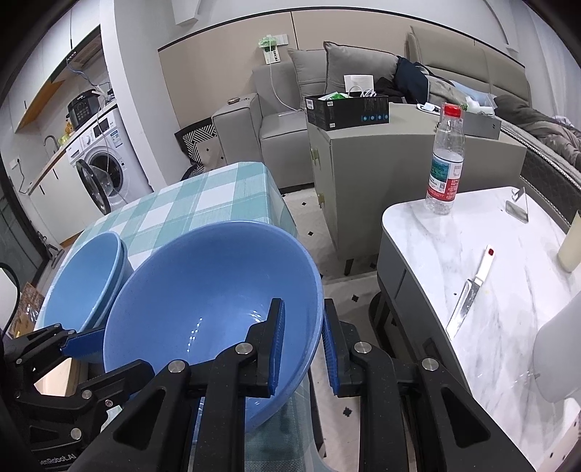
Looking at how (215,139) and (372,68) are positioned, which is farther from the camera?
(215,139)

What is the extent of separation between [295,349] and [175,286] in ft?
0.402

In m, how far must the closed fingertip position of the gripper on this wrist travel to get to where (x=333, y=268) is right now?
0.681

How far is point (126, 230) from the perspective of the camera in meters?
0.392

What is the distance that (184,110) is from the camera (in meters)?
1.336

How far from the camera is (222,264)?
0.621 ft

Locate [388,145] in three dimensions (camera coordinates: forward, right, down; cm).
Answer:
(41.4, 18.8, -22.8)

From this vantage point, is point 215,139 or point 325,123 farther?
point 215,139

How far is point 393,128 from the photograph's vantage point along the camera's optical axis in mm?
426

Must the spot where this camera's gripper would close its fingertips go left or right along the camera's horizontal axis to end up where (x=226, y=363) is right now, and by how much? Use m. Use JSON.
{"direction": "left", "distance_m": 0.028}

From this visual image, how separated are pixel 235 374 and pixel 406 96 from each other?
4.242ft

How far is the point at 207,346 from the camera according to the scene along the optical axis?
17.5cm

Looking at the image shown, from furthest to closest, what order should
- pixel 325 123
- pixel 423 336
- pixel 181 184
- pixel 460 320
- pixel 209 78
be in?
pixel 209 78
pixel 181 184
pixel 325 123
pixel 423 336
pixel 460 320

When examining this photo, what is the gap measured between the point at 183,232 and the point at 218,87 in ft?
5.176

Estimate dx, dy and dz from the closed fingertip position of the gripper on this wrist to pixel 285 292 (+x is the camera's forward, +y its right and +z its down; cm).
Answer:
(3.8, -1.3, -0.5)

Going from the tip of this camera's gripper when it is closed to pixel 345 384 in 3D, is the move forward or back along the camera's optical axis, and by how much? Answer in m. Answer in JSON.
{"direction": "back", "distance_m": 0.065}

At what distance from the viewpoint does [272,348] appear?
0.267 ft

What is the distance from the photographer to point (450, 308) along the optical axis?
0.866 feet

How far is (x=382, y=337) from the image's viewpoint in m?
0.589

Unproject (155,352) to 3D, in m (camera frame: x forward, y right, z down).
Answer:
(0.144, -0.123, 0.085)

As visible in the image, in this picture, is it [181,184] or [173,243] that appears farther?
[181,184]

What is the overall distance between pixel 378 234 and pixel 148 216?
1.947ft

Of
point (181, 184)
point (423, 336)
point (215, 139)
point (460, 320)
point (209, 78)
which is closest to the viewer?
point (460, 320)

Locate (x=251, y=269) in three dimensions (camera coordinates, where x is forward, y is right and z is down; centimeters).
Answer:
(18.5, -4.2, 1.5)

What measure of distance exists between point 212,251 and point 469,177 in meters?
0.652

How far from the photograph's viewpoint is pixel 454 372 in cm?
21.5

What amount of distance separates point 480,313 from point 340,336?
0.985 ft
